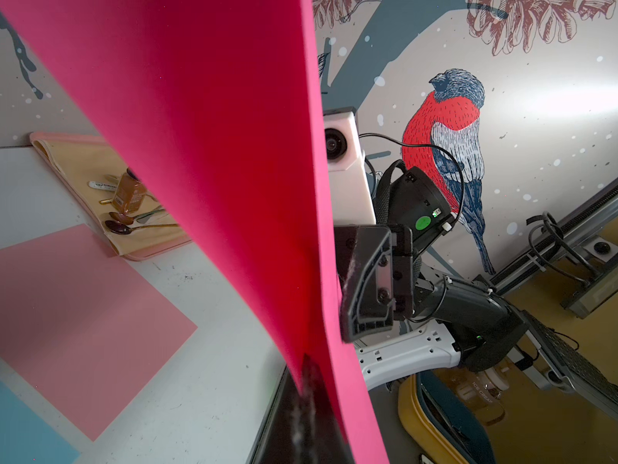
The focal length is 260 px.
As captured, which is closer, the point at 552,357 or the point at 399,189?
the point at 399,189

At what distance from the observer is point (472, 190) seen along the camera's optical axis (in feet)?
2.019

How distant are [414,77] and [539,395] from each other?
33.19 inches

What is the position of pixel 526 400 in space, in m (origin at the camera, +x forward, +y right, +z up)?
(0.739, 0.592, -0.429)

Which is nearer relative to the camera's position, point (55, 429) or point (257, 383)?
point (55, 429)

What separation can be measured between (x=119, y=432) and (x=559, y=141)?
0.897m

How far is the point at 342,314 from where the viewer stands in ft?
0.418

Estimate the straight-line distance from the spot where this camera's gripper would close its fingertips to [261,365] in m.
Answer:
0.504

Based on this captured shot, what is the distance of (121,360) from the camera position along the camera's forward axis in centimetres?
39.2

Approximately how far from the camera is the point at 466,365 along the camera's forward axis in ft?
1.385

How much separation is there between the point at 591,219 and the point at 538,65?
0.309 metres

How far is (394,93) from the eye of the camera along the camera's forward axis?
0.586 m

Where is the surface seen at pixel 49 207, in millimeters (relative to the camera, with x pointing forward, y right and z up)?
(476, -493, 44)

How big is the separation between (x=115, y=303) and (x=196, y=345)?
156 millimetres

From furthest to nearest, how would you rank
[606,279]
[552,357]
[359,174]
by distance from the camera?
[552,357] > [606,279] > [359,174]

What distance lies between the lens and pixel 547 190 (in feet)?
1.908

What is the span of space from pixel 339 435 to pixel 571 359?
2.375ft

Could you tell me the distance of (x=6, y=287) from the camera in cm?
36.0

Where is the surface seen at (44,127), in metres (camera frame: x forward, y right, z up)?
(0.577, -0.613, 0.226)

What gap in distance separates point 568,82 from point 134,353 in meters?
0.910

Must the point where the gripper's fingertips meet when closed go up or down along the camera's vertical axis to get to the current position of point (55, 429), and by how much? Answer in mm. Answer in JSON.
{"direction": "down", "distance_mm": 172}

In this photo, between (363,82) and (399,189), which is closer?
(399,189)

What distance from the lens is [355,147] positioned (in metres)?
0.169

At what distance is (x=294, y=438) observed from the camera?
64mm

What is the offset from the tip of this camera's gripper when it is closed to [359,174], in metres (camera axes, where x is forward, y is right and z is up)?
(0.082, 0.037, 0.085)

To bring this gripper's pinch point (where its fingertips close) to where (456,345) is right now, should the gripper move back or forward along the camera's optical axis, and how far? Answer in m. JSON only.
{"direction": "forward", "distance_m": 0.321}

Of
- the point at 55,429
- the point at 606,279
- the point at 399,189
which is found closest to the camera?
the point at 399,189
